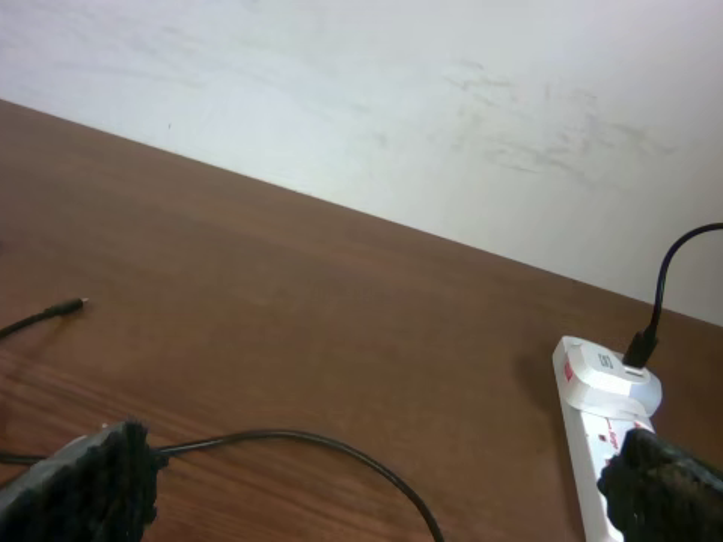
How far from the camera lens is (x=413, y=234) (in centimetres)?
61.5

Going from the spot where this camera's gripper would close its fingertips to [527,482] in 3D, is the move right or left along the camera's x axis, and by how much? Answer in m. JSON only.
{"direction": "right", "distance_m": 0.105}

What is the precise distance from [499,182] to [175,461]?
46.3 cm

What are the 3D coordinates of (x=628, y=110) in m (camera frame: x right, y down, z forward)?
(0.295, -0.177, 0.520)

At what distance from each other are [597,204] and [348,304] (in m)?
0.34

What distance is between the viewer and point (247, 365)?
0.35 meters

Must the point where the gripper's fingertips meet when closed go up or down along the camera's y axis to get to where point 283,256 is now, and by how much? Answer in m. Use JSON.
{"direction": "up", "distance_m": 0.049}

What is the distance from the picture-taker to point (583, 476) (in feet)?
1.03

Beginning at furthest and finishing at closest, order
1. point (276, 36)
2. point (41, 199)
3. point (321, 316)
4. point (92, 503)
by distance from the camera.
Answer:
point (276, 36), point (41, 199), point (321, 316), point (92, 503)

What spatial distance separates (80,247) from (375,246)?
0.954 ft

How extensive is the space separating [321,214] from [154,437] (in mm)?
365

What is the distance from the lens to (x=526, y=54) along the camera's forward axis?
517 millimetres

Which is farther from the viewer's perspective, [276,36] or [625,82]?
[276,36]

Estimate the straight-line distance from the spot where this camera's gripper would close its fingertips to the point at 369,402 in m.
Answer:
0.26

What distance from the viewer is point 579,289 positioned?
597mm

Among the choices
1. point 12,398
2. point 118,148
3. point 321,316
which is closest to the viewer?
point 12,398

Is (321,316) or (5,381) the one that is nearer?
(5,381)

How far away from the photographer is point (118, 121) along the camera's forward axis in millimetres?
647

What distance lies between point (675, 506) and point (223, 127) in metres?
0.63

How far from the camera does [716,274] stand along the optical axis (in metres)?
0.58

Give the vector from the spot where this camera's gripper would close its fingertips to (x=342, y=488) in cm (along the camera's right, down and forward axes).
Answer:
(-1.5, 9.1, 18.8)

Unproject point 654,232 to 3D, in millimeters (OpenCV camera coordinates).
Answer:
(356, -47, 573)

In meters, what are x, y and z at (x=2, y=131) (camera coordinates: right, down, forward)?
(-0.417, -0.162, 0.585)

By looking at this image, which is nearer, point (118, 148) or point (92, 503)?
point (92, 503)

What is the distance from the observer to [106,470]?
0.08m

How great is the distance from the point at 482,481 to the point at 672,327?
0.41m

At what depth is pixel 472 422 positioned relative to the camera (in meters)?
0.35
